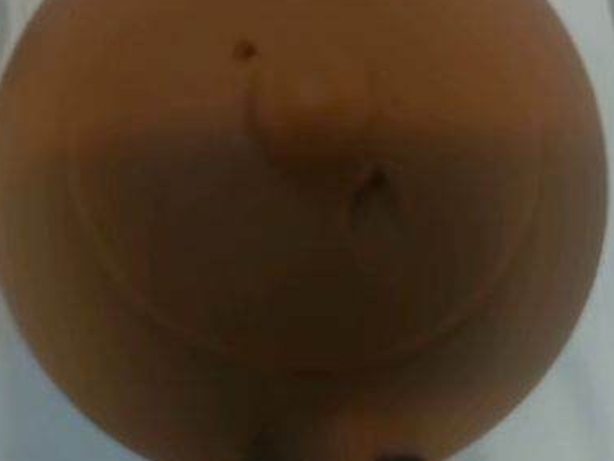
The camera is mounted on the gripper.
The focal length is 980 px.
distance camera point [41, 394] 20.5 cm
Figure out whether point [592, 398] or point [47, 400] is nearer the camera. Point [47, 400]
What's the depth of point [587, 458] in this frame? 27.7 cm
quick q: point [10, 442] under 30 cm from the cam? Yes
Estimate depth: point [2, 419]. 20.0 cm
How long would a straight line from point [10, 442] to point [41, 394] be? 1.1 cm
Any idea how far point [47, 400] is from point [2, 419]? 1.0 cm
